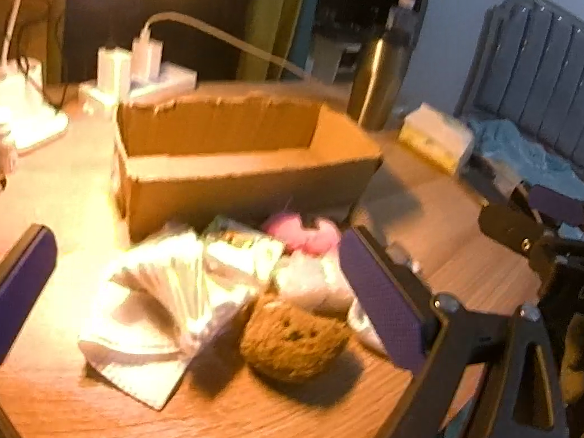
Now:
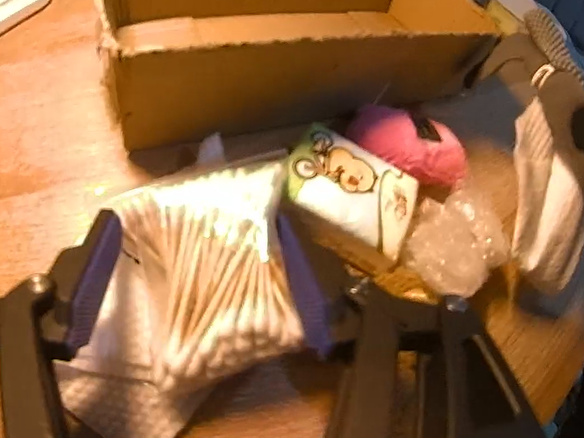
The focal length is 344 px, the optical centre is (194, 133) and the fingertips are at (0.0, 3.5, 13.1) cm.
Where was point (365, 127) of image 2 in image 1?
[270, 223]
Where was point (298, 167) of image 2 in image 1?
[207, 236]
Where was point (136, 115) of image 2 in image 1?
[139, 212]
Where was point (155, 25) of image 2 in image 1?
[144, 159]
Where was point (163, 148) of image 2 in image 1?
[150, 234]
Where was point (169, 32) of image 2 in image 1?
[153, 165]
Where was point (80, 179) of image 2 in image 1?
[101, 249]
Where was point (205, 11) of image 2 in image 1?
[177, 150]
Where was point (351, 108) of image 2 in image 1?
[267, 214]
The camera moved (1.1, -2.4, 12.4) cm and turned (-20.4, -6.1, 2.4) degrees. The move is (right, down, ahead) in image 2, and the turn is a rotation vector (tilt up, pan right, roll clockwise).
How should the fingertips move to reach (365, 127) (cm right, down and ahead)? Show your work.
Match in image 1: (270, 223)
Lens distortion: too large to triangulate
Estimated depth ≈ 15.6 cm
Right of the camera ≈ 8.5 cm
Down from the camera ≈ -0.3 cm
Offset = (right, down, depth) - fingertips = (8.5, -0.3, 15.6) - (0.0, 3.5, 13.1) = (8.5, -3.8, 2.5) cm
Between the fingers? no
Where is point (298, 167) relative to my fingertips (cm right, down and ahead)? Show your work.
Match in image 1: (207, 236)
Lens distortion: too large to triangulate
Estimated depth ≈ 13.9 cm
Right of the camera ≈ 4.4 cm
Down from the camera ≈ 1.4 cm
Offset = (right, down, depth) - fingertips = (4.4, 1.4, 13.9) - (0.0, 3.5, 13.1) = (4.4, -2.1, 0.8) cm
Between the fingers? maybe
